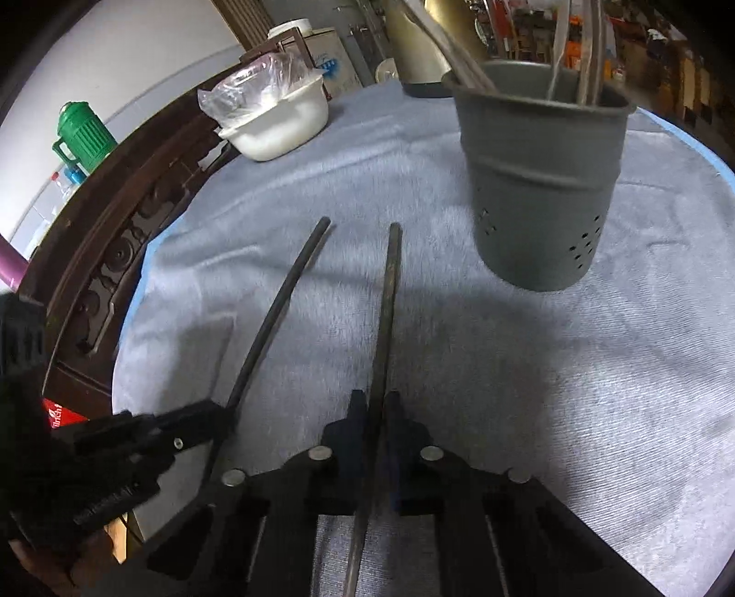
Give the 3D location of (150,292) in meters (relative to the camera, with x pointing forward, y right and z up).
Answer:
(0.294, -0.297, 0.044)

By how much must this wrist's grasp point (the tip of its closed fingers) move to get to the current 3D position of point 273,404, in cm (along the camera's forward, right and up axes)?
(2.1, -5.7, -0.9)

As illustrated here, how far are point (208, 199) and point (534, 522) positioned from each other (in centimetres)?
50.1

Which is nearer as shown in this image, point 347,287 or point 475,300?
point 475,300

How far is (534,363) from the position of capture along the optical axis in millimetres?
113

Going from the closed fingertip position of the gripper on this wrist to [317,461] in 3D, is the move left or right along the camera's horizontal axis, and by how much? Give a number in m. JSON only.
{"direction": "left", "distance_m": 0.017}

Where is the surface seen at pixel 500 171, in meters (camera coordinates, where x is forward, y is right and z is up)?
(0.084, 0.047, 0.056)

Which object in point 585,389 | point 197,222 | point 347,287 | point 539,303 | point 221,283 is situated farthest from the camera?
point 197,222

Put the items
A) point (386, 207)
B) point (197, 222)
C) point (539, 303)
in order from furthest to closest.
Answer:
point (197, 222) > point (386, 207) > point (539, 303)

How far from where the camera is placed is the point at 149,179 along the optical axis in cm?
33.4

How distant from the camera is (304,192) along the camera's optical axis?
253 millimetres

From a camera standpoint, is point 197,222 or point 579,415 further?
point 197,222

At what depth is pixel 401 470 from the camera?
0.075 meters

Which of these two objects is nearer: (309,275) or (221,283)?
(309,275)

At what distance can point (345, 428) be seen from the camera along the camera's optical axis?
0.096m

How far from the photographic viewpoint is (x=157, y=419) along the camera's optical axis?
11.6 cm

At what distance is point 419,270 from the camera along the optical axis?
0.159m

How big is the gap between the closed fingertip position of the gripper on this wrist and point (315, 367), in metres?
0.041

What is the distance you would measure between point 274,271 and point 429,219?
11.8cm

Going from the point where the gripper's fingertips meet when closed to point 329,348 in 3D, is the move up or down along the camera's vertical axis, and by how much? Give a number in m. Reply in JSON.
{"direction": "up", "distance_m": 0.023}

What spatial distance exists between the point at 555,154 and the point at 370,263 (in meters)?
0.127

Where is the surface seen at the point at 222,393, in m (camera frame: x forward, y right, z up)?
(0.167, -0.100, -0.046)

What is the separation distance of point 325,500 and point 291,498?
0.010 metres

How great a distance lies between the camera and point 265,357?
169 mm

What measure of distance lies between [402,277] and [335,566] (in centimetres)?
15.9

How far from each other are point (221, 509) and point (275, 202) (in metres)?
0.282

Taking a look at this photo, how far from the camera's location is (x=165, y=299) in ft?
0.866
